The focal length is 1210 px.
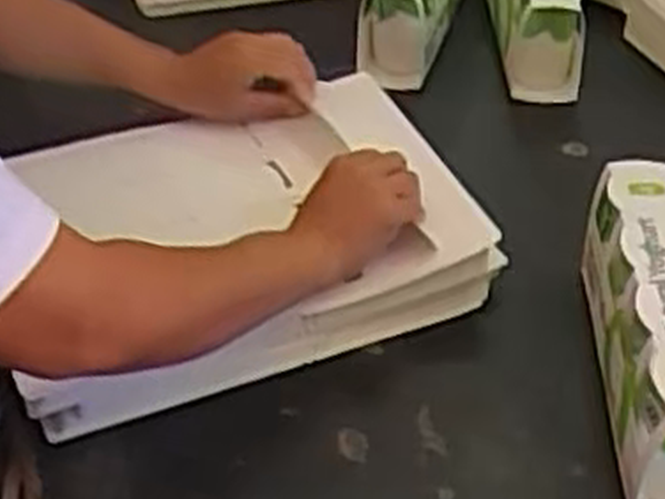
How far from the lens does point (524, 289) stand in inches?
34.79

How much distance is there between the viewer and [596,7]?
1.222m

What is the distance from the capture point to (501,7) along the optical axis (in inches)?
44.58

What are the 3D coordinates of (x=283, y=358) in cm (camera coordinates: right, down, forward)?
(-3.1, 7.3, 82.1)

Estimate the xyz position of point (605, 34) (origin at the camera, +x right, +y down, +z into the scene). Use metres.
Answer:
(0.272, -0.214, 1.185)

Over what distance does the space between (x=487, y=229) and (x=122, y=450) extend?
0.937 ft

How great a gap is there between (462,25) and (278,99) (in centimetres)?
29.2

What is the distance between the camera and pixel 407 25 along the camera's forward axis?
110.0cm

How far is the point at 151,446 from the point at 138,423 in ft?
0.054

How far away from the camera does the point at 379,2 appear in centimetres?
109.8

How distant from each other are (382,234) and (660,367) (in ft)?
0.764

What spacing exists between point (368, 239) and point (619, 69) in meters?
0.446

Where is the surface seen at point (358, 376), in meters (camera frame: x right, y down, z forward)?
(0.018, 0.086, 0.821)

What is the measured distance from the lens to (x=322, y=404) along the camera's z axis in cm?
79.2

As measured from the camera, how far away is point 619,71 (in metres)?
1.148

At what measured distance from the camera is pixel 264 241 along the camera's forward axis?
0.765 m

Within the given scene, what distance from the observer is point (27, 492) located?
2.512ft
